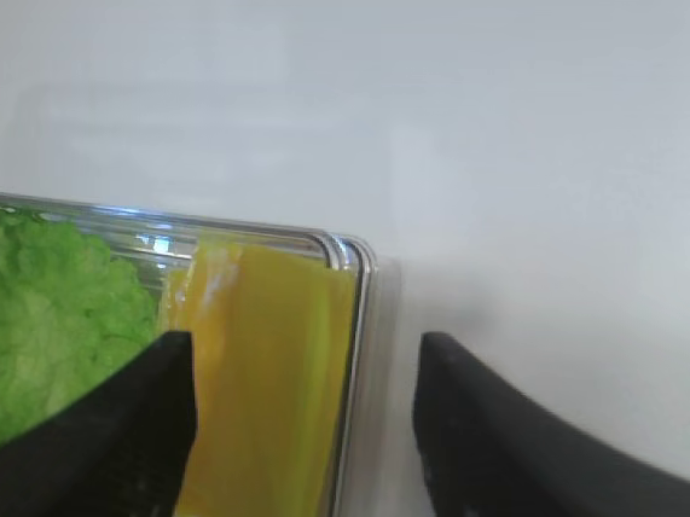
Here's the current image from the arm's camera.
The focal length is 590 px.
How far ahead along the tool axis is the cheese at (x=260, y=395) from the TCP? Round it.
Approx. 4 cm.

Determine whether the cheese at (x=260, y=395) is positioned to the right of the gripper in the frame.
no

